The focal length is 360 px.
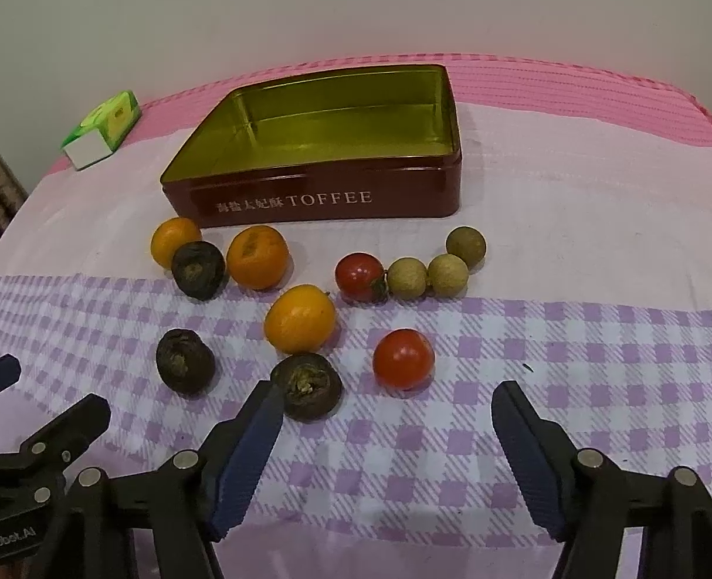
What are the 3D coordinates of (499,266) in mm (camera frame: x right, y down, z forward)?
(90, -15, 214)

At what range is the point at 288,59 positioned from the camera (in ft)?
1.536

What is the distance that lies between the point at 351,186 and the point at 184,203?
0.138m

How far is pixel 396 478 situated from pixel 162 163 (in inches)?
16.31

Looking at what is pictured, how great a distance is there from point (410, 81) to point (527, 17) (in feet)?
0.771

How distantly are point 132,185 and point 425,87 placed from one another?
349 mm

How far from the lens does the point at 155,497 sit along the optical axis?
61mm

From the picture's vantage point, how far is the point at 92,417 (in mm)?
120

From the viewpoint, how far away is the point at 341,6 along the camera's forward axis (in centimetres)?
39.2

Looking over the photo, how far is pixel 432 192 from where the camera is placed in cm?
22.7

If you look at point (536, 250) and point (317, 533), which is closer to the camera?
point (317, 533)

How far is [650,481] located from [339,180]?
22.4cm

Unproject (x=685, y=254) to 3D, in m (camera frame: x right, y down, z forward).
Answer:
(0.250, -0.028, 0.190)

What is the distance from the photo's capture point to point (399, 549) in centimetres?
13.5

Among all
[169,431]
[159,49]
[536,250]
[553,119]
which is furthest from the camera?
[159,49]

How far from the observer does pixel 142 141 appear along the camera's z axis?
0.436 metres

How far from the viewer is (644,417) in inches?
5.58

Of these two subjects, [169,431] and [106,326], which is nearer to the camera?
[169,431]

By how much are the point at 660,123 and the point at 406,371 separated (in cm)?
44.4

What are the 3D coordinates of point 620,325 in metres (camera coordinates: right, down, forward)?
(0.158, 0.022, 0.175)

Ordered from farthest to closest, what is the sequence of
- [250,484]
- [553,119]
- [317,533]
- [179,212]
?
[553,119] → [179,212] → [317,533] → [250,484]

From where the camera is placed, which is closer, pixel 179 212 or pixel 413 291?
pixel 413 291

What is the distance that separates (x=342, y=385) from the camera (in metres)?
0.188
